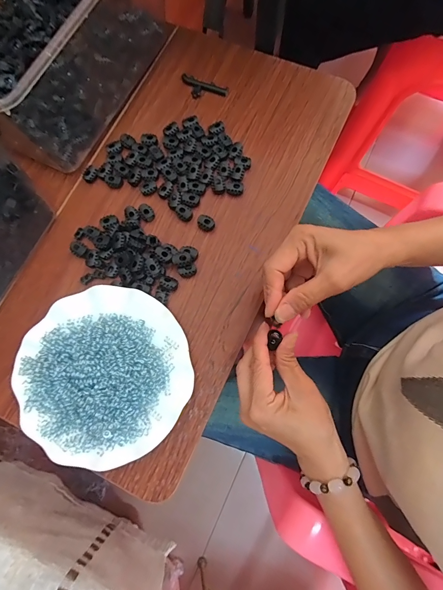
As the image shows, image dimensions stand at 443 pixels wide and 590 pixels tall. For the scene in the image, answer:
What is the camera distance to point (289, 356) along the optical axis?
0.30 metres

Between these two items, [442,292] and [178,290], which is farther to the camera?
[442,292]

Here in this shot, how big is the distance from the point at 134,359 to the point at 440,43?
0.69 m

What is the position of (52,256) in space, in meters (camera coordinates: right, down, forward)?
(-0.212, -0.049, 0.391)

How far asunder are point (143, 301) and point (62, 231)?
153 millimetres

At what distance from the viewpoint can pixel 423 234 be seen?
0.29m

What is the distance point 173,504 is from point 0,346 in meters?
0.66

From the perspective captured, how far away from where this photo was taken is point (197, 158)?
15.92 inches

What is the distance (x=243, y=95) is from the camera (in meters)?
0.44

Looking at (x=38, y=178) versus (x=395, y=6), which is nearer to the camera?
(x=38, y=178)

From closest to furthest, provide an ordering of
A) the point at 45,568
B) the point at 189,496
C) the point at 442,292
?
1. the point at 45,568
2. the point at 442,292
3. the point at 189,496

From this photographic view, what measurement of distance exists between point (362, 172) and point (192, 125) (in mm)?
568

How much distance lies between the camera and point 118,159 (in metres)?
0.41

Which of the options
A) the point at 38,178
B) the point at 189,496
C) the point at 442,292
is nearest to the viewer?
the point at 38,178

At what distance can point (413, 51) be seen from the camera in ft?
1.78

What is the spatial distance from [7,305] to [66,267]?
85 millimetres

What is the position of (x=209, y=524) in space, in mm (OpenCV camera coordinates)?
(-32, 586, 798)

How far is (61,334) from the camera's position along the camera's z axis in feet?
1.13

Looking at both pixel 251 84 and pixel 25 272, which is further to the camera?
pixel 251 84

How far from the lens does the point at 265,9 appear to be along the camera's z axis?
402mm

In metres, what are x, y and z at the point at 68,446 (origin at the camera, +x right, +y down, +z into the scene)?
(-0.154, 0.153, 0.315)

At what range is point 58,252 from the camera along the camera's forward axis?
393 millimetres

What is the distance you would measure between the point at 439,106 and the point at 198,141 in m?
0.91
